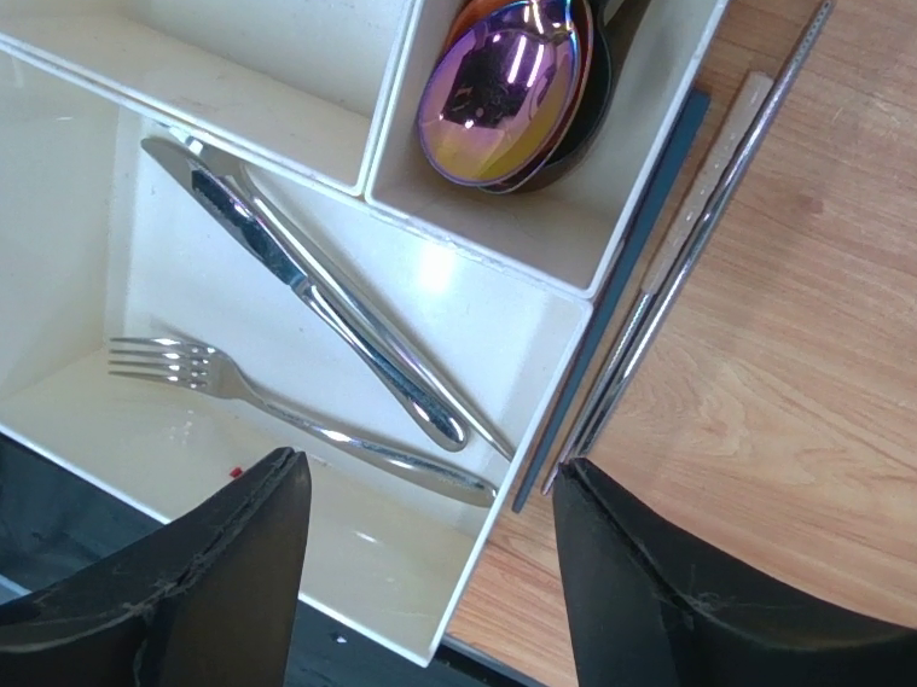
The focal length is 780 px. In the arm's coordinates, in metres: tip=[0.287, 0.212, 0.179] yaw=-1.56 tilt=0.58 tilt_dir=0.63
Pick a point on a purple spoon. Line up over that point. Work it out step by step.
Purple spoon: at (495, 102)
Where the gripper would land: (588, 251)
Gap right in the image: about -0.018 m
Gap up in the image: about 0.058 m
Image right, in the arm's axes = (cos(yaw), sin(yaw)) = (cos(-1.56), sin(-1.56)) = (0.011, -1.000)
Image up, in the arm's axes = (-sin(yaw), cos(yaw)) = (1.000, 0.011)
Move = gap right * image right + gap up * image up = -0.018 * (0.011, -1.000) + 0.058 * (1.000, 0.011) = (0.058, 0.019) m
Goal = tip + move = (0.287, 0.212) + (0.058, 0.019) = (0.345, 0.231) m
Distance to move = sqrt(0.058^2 + 0.019^2) = 0.061 m
Lined up before the move (within 0.02 m)? 0.061 >= 0.02, so no
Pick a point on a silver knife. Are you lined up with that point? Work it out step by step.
Silver knife: at (205, 170)
Where the gripper would land: (588, 251)
Gap right in the image: about -0.161 m
Gap up in the image: about 0.024 m
Image right, in the arm's axes = (cos(yaw), sin(yaw)) = (cos(-1.56), sin(-1.56)) = (0.011, -1.000)
Image up, in the arm's axes = (-sin(yaw), cos(yaw)) = (1.000, 0.011)
Move = gap right * image right + gap up * image up = -0.161 * (0.011, -1.000) + 0.024 * (1.000, 0.011) = (0.022, 0.161) m
Goal = tip + move = (0.287, 0.212) + (0.022, 0.161) = (0.309, 0.373) m
Distance to move = sqrt(0.022^2 + 0.161^2) = 0.162 m
Lined up (within 0.02 m)? 0.162 >= 0.02, so no
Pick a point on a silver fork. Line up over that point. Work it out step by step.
Silver fork: at (179, 361)
Where the gripper would land: (588, 251)
Gap right in the image: about -0.194 m
Gap up in the image: about -0.071 m
Image right, in the arm's axes = (cos(yaw), sin(yaw)) = (cos(-1.56), sin(-1.56)) = (0.011, -1.000)
Image up, in the arm's axes = (-sin(yaw), cos(yaw)) = (1.000, 0.011)
Move = gap right * image right + gap up * image up = -0.194 * (0.011, -1.000) + (-0.071) * (1.000, 0.011) = (-0.073, 0.193) m
Goal = tip + move = (0.287, 0.212) + (-0.073, 0.193) = (0.214, 0.405) m
Distance to move = sqrt((-0.073)^2 + 0.193^2) = 0.206 m
Lined up before the move (within 0.02 m)? 0.206 >= 0.02, so no
